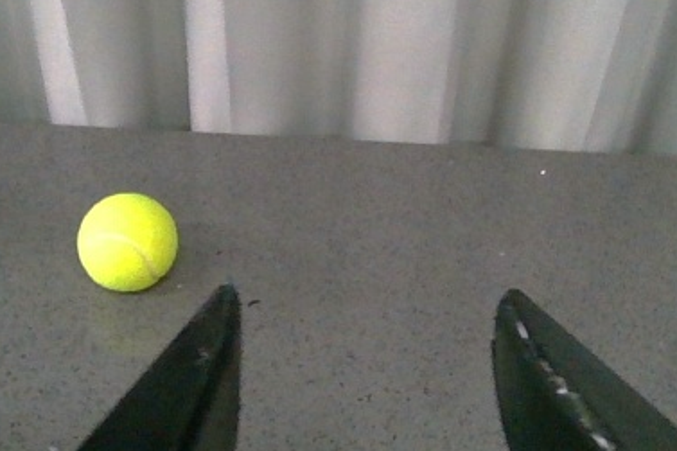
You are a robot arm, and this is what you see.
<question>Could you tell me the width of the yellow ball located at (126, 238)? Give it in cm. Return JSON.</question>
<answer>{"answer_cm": 6.6}</answer>
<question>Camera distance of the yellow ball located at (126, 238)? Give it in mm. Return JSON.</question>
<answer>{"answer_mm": 473}</answer>
